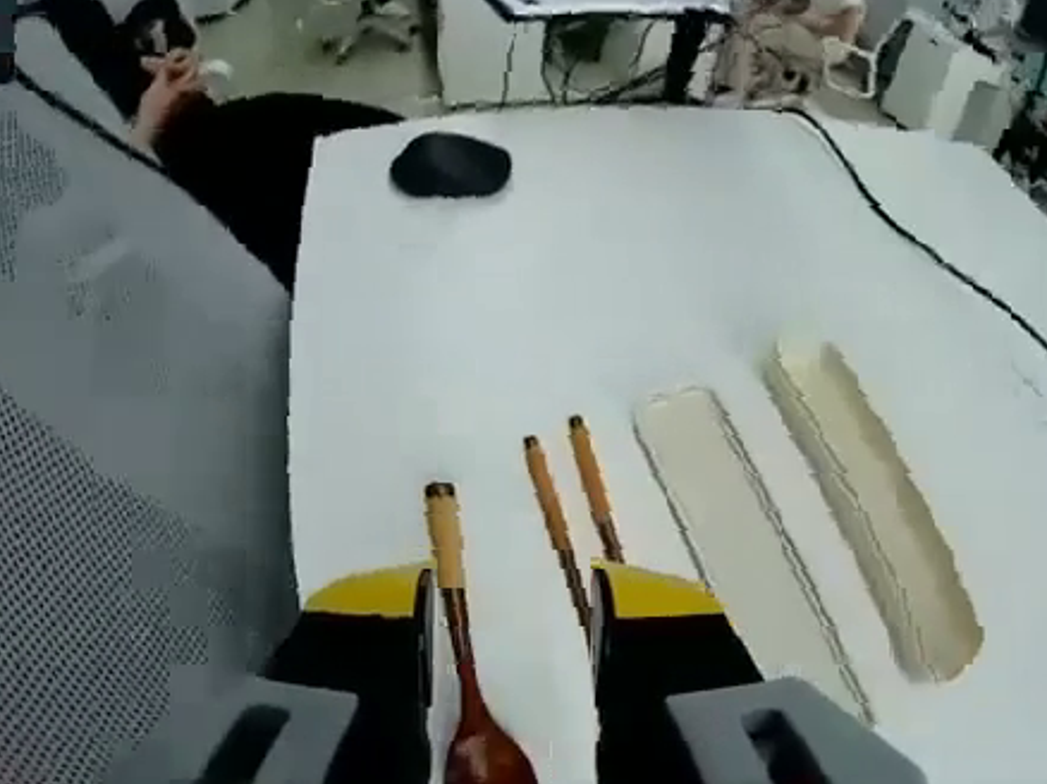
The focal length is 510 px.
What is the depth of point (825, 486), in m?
0.247
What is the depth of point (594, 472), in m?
0.258
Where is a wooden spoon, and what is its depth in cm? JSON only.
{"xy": [488, 775], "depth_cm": 15.4}
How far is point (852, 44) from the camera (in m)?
1.586
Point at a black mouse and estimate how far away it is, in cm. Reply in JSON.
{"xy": [445, 166], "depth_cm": 39.0}
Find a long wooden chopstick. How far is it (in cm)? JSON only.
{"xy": [541, 479], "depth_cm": 25.7}
